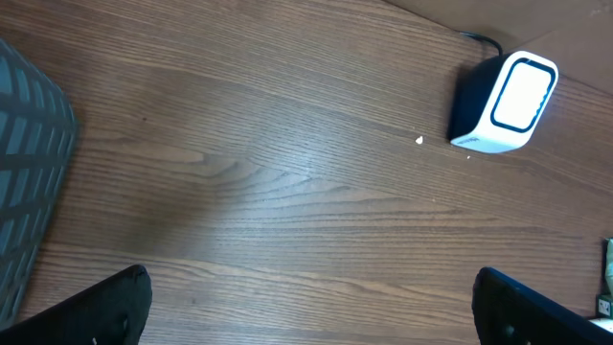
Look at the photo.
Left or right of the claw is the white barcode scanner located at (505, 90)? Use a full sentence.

Relative to the end effector, the white barcode scanner located at (505, 90) falls on the right.

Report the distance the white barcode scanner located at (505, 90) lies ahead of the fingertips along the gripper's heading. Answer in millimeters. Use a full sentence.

The remaining forward travel before the fingers are even with the white barcode scanner located at (505, 90) is 319 millimeters.

